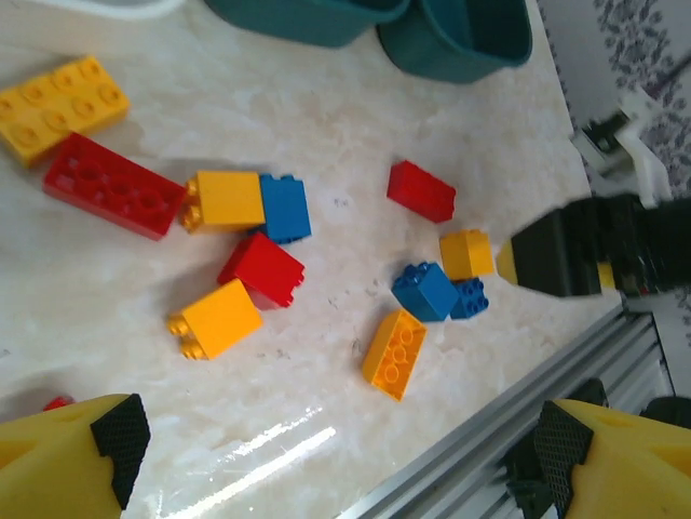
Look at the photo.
> The blue lego at <471, 303> or the blue brick at <284, 199>: which one is nearer the fingertips? Use a full sentence.
Of the blue lego at <471, 303> and the blue brick at <284, 199>, the fingers are closer to the blue brick.
> Would the hand remain short of the yellow-orange brick at <394, 348> following a 0.3 m forward move along its axis?
No.
> In this wrist-cam shot, should you move up or down to point straight at the white tub at <58, 26>? Use a full sentence.
To line up on the white tub at <58, 26>, the camera view shows the gripper should go up.
> In gripper-forward terms, how far away is the white tub at <58, 26> from the tips? Use a full sentence.
Measured along the approach axis, the fingertips are short of the white tub at <58, 26> by 0.161 m.
> Can you see if the yellow-orange brick at <394, 348> is left of the fingertips?
No.
> Relative to where the hand is now, is the white tub at <58, 26> left or right? Use a full sentence.
To grasp the white tub at <58, 26>, the jaws have to slide left.
